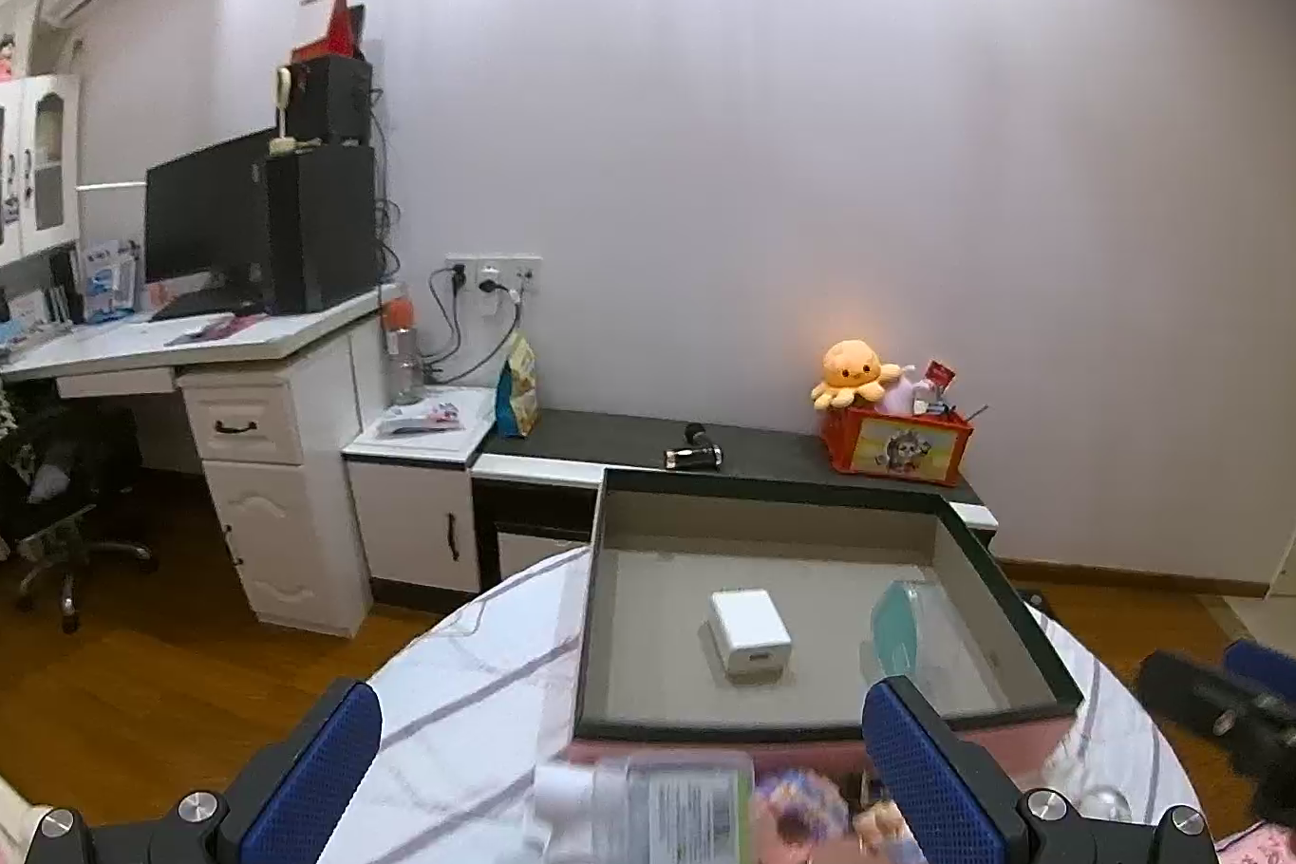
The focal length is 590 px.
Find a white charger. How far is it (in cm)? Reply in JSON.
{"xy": [749, 631], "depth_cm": 33.5}
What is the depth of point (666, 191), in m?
1.21
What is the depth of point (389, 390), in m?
1.36
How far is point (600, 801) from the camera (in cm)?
20.7
